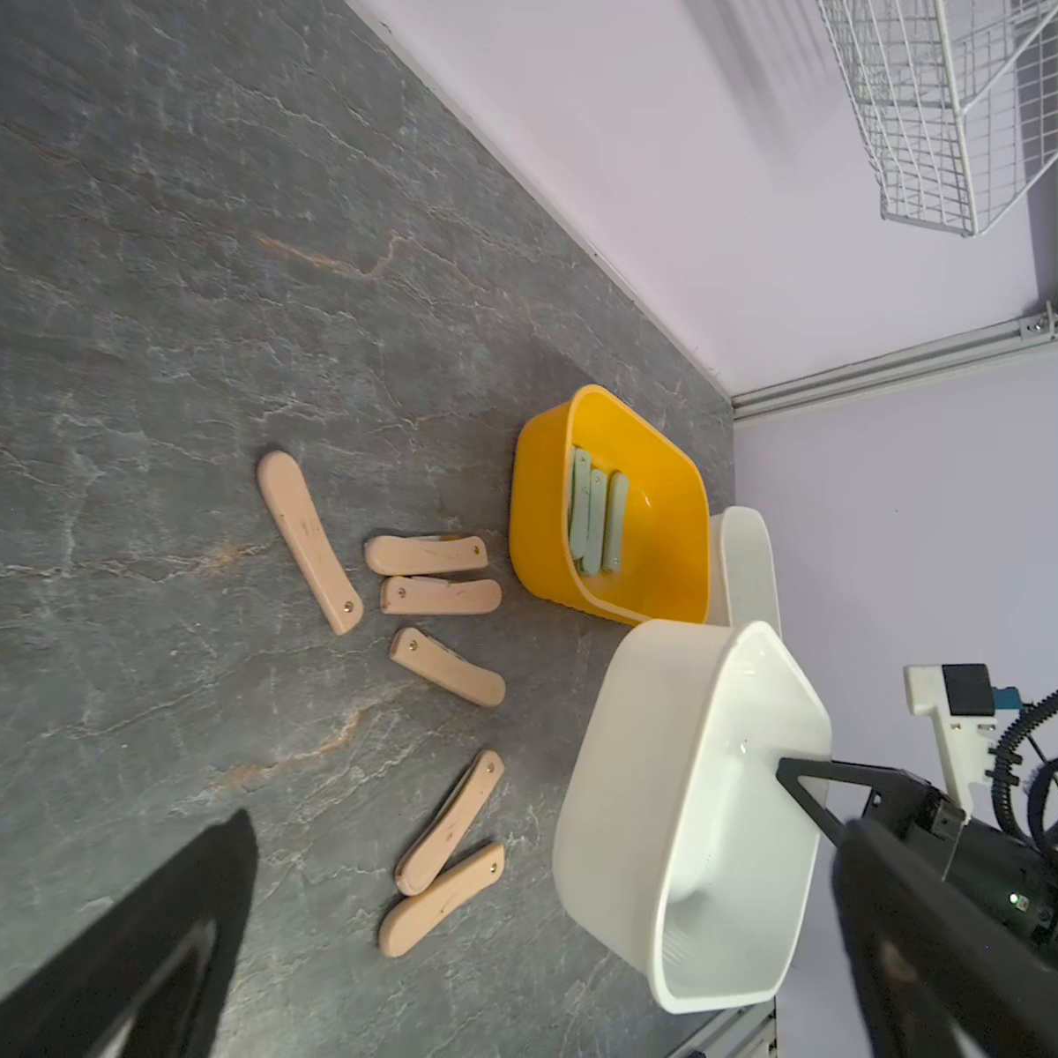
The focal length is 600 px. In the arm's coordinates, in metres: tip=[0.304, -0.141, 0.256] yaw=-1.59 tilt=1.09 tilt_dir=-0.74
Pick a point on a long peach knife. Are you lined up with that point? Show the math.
Long peach knife: at (286, 494)
Where the gripper would land if it went straight down: (61, 760)
Gap right in the picture ≈ 0.075 m
Gap up in the picture ≈ 0.119 m
Picture right, in the arm's axes = (cos(yaw), sin(yaw)) = (cos(-1.59), sin(-1.59)) = (-0.019, -1.000)
Picture up, in the arm's axes = (-sin(yaw), cos(yaw)) = (1.000, -0.019)
Move = gap right · picture right + gap up · picture up = 0.075 · (-0.019, -1.000) + 0.119 · (1.000, -0.019) = (0.118, -0.077) m
Goal = tip + move = (0.304, -0.141) + (0.118, -0.077) = (0.422, -0.218) m
Distance to move = √(0.118² + (-0.077)²) = 0.141 m
Lined up (within 0.02 m)? 0.141 ≥ 0.02, so no
